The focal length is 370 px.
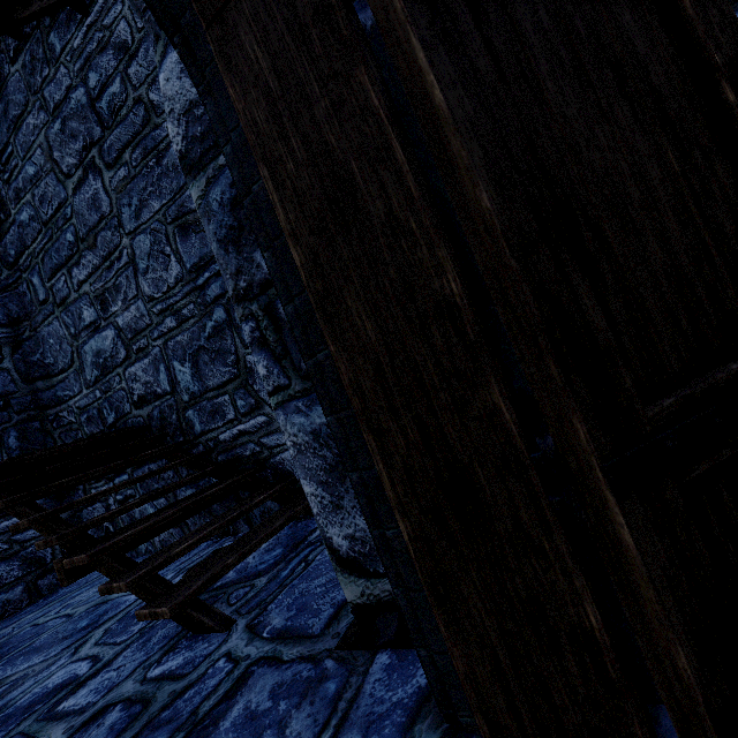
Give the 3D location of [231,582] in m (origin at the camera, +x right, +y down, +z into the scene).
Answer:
(-1.07, 1.66, 2.86)

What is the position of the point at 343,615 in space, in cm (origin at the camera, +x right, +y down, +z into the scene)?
(-13, 122, 183)

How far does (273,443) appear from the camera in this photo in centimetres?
388

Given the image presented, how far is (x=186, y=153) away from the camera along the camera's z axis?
1.78 meters

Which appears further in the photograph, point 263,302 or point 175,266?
point 175,266

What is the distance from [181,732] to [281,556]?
1.53 m

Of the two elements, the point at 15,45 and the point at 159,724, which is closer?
the point at 159,724

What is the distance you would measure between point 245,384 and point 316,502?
2536mm

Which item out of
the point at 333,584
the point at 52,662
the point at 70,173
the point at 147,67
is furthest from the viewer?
the point at 70,173

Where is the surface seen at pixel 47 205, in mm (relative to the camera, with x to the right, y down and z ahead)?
(-4484, -2278, 5152)

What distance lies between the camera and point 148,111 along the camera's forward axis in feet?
13.4

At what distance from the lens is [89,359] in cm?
517

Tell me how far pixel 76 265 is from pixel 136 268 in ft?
4.23

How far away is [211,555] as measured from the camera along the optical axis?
3729 millimetres

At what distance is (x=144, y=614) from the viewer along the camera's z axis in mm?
2205

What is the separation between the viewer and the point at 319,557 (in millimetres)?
2664

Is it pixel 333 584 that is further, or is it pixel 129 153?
pixel 129 153

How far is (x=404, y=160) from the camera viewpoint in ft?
2.63

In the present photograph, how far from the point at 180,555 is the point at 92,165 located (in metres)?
4.85

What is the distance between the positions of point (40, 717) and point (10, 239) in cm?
655

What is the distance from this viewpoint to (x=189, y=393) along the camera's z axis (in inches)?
171

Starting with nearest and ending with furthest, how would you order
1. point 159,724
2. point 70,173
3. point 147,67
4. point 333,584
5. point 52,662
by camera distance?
point 159,724
point 333,584
point 52,662
point 147,67
point 70,173

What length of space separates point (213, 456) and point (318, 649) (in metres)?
3.10
